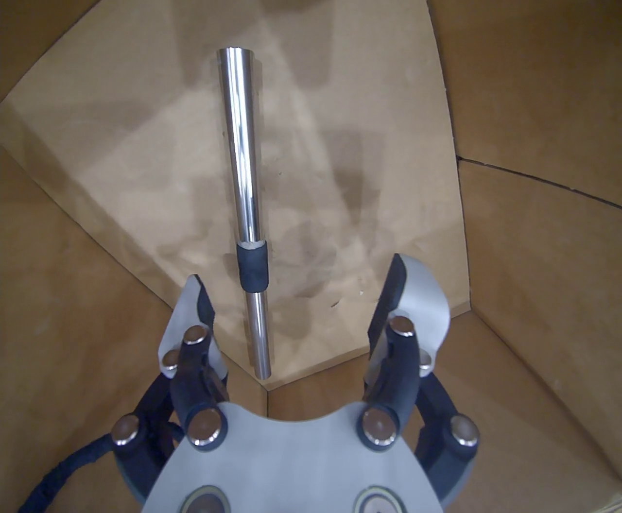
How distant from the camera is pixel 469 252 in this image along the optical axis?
0.192m

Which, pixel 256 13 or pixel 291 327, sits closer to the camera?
pixel 256 13

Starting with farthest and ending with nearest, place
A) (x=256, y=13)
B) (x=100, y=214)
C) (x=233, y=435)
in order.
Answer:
(x=100, y=214), (x=256, y=13), (x=233, y=435)

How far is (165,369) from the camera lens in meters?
0.083

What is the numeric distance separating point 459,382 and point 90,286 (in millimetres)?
277

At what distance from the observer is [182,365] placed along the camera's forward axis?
0.253 feet

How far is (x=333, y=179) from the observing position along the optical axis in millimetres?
149

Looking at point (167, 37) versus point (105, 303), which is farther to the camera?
point (105, 303)

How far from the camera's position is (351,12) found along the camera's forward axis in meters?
0.105

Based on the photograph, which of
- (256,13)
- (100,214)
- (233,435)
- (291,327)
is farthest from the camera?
(291,327)

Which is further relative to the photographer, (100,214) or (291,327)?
(291,327)

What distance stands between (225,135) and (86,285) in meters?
0.120

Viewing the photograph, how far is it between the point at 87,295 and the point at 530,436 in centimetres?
30.3

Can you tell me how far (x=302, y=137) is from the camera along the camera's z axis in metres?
0.134

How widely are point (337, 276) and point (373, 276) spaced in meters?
0.031

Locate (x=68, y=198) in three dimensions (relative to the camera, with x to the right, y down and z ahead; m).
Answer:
(-0.139, -0.038, 0.134)

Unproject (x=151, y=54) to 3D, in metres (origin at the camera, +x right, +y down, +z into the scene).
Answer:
(-0.072, -0.100, 0.104)

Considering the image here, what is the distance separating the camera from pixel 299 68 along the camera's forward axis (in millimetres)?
116

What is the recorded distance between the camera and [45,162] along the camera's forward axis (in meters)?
0.121

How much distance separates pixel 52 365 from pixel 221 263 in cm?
9.9

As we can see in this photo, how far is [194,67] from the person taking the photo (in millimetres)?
110

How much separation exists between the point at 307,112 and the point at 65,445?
19.9 centimetres

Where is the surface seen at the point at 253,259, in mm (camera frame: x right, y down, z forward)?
(-32, 0, 155)
